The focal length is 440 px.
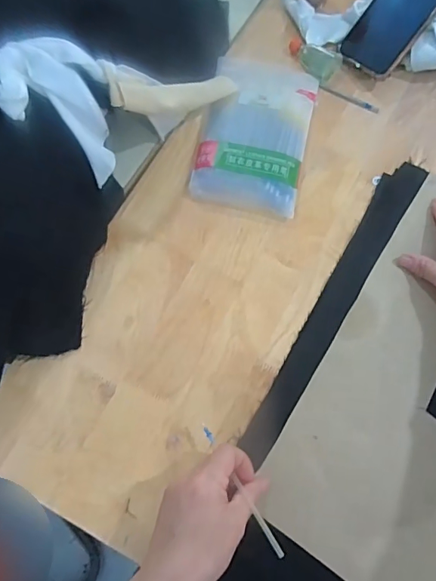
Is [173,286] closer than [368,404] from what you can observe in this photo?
No

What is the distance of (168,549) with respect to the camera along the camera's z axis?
1.052 ft

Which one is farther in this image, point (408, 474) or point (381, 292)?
point (381, 292)

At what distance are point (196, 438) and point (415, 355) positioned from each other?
22.7 cm

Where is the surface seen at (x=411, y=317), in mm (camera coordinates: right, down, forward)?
(194, 27, 422)

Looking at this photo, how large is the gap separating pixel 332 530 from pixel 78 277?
0.334 metres

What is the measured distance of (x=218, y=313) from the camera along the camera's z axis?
1.455ft

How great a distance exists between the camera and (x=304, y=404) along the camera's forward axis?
1.337 feet

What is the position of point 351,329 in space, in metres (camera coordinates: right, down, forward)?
(0.133, 0.039, 0.423)

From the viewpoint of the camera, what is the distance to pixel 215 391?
1.389 feet

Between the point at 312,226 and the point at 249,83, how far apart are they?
17.7 cm

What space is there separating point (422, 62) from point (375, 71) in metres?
0.055

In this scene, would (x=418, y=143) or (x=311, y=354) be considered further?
(x=418, y=143)

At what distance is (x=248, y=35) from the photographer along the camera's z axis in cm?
53.0

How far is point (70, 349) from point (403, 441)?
32.7 centimetres

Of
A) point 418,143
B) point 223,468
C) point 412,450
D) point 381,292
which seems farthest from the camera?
point 418,143

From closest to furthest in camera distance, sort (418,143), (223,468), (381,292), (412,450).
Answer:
(223,468), (412,450), (381,292), (418,143)

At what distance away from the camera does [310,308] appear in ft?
1.437

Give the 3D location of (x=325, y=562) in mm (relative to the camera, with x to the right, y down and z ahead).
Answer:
(94, 239, 368)

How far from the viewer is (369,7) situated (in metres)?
0.502

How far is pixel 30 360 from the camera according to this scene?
1.439 ft

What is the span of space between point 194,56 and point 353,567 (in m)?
0.532

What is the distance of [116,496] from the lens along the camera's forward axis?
15.87 inches
